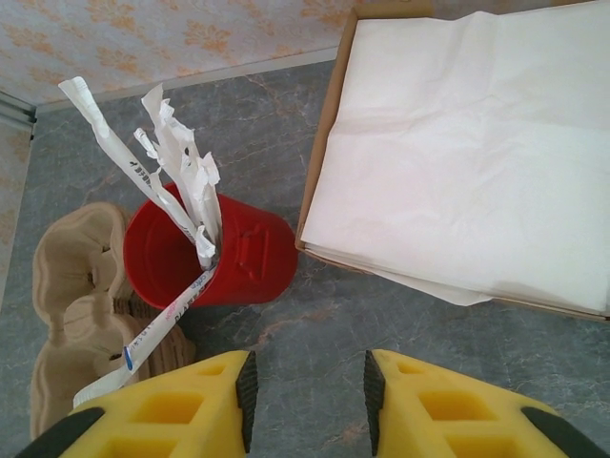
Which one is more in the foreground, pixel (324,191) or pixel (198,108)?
pixel (324,191)
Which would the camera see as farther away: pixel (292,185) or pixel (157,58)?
pixel (157,58)
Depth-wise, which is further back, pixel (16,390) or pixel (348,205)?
pixel (16,390)
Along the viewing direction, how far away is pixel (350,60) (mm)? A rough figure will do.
approx. 314mm
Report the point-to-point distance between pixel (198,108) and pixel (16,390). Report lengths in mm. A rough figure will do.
approx. 449mm
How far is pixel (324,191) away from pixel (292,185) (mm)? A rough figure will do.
approx. 77mm
